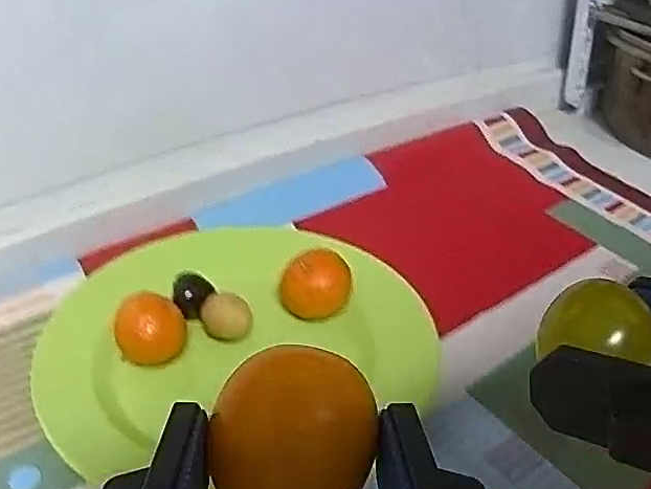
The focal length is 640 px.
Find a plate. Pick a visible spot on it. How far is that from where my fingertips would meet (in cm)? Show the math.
Where the fingertips would meet: pixel (290, 424), depth ≈ 13.1 cm
Plate: pixel (104, 408), depth ≈ 31.3 cm
Ahead = object depth − fingertip depth = 31.3 − 13.1 = 18.2 cm
Right of the fingertips ≈ -9.6 cm
Down from the fingertips ≈ 4.3 cm
Straight-line distance = √(ahead² + right² + down²) = √(18.2² + (-9.6)² + 4.3²) = 21.0 cm
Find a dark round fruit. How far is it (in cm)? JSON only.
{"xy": [192, 290], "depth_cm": 36.8}
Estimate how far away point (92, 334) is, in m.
0.35
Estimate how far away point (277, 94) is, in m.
0.47
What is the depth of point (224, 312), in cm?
35.5
